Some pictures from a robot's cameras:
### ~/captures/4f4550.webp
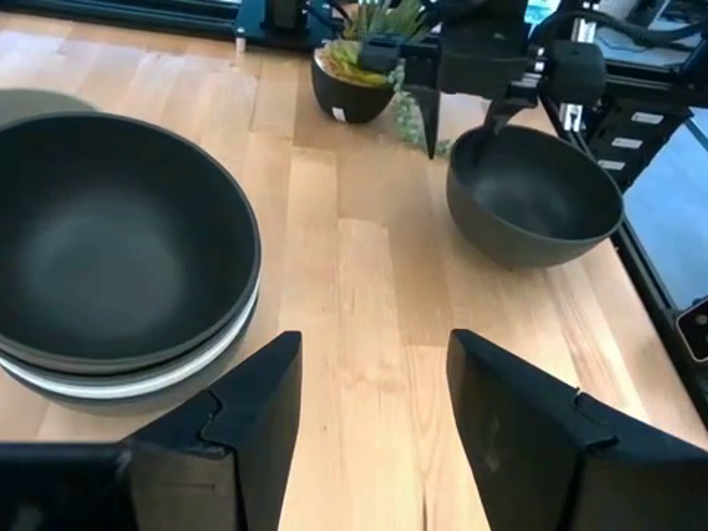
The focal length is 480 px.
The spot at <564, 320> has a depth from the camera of 0.423 m.
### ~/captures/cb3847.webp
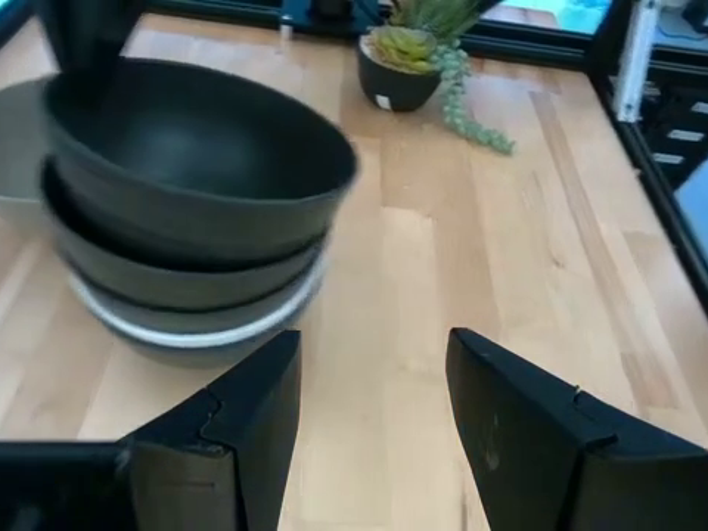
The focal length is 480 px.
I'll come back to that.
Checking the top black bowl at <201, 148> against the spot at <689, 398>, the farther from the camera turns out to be the spot at <689, 398>.
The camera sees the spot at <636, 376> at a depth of 0.375 m.
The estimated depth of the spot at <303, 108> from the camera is 0.283 m.
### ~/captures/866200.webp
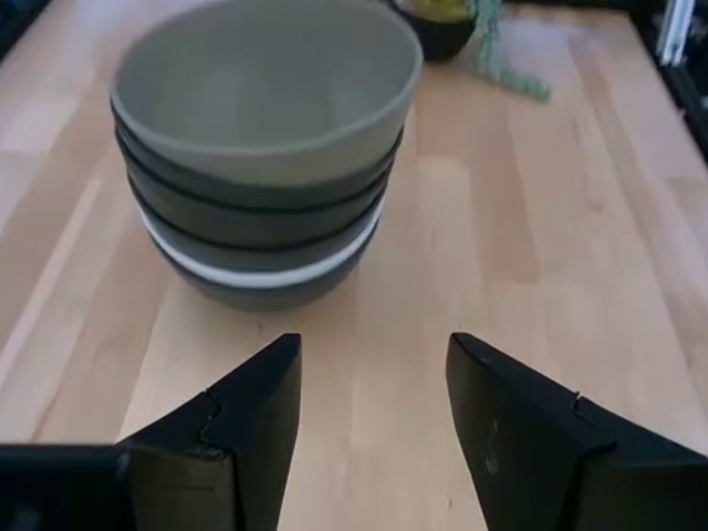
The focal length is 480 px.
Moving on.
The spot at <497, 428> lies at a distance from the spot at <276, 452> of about 0.037 m.
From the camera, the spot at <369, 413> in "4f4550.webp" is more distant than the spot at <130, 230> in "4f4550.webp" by 0.048 m.
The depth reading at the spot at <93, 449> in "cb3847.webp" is 0.034 m.
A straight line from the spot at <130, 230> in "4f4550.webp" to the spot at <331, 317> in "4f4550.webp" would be 0.163 m long.
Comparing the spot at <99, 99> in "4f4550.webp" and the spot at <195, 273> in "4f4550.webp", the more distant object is the spot at <99, 99> in "4f4550.webp".
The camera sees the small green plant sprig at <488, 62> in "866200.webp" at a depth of 0.529 m.
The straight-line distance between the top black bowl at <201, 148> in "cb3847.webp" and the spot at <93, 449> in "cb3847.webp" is 0.277 m.
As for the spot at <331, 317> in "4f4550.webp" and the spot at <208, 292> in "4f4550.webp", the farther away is the spot at <331, 317> in "4f4550.webp".
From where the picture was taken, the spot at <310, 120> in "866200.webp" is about 0.295 m away.
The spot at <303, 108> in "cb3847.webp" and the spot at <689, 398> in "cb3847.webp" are 0.355 m apart.
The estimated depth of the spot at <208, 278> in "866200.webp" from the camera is 0.253 m.
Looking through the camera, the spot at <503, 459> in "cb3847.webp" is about 0.079 m away.
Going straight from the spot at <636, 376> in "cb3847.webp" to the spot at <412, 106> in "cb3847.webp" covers 0.343 m.
